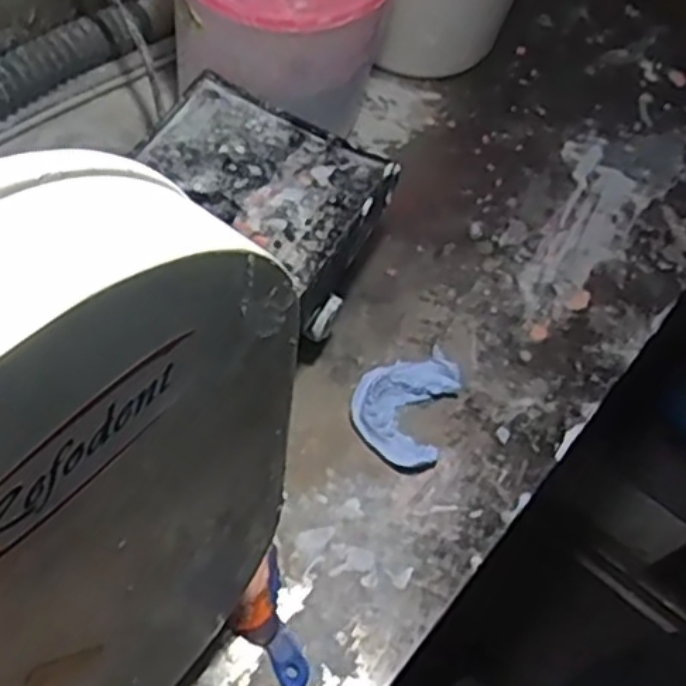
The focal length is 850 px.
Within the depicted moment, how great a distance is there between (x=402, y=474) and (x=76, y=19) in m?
0.44

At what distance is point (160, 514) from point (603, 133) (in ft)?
1.94

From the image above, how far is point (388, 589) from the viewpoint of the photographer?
0.52 metres

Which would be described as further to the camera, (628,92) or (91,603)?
(628,92)

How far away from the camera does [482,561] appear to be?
541 mm

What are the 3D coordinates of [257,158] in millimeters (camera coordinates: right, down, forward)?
(-58, -124, 563)

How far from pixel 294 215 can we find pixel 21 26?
0.28 meters

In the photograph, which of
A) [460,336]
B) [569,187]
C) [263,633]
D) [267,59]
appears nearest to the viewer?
[263,633]

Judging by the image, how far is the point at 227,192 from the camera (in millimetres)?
544

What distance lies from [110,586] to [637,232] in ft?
1.76

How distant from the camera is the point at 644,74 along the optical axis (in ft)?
2.56

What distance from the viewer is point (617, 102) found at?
0.76 m

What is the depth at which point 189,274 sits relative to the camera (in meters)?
0.19

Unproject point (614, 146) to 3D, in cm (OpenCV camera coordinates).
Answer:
(22.4, -16.5, 73.4)

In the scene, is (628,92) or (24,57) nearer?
(24,57)

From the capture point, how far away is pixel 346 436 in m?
0.57

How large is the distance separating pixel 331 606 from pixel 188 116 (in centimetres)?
33.2

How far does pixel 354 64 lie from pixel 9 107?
0.26 meters

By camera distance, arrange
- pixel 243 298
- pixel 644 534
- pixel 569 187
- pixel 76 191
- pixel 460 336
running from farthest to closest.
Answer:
pixel 644 534 → pixel 569 187 → pixel 460 336 → pixel 243 298 → pixel 76 191

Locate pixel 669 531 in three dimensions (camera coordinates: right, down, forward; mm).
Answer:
(524, 304, 1463)

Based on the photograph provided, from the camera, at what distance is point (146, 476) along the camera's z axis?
0.24 meters

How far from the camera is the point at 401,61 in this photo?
2.366 ft

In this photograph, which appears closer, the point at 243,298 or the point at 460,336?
the point at 243,298
